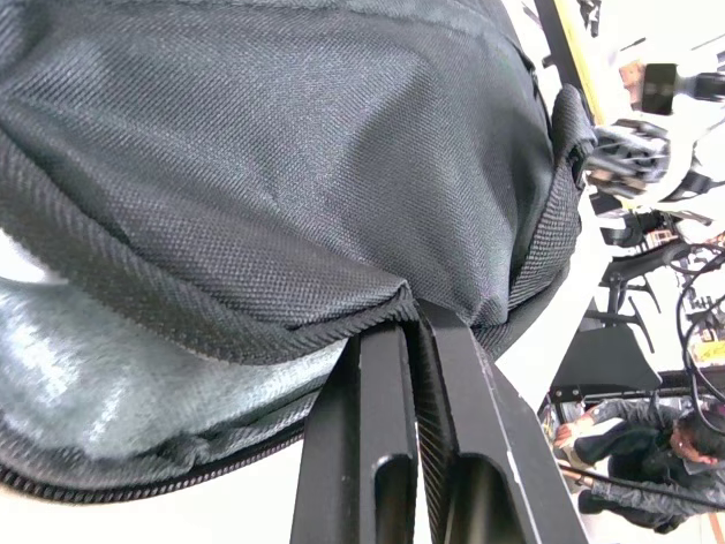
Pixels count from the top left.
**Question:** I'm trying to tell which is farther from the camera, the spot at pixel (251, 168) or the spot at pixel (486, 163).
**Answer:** spot at pixel (486, 163)

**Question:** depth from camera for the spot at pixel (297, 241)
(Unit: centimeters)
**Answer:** 9.2

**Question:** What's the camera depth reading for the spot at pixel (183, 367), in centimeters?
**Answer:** 9.2

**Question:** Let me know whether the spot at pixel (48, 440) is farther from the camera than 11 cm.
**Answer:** No

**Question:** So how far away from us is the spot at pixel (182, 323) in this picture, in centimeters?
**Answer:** 6.6

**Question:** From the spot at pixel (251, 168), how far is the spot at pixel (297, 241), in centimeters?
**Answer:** 1.7

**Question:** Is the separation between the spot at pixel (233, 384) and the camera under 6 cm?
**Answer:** No

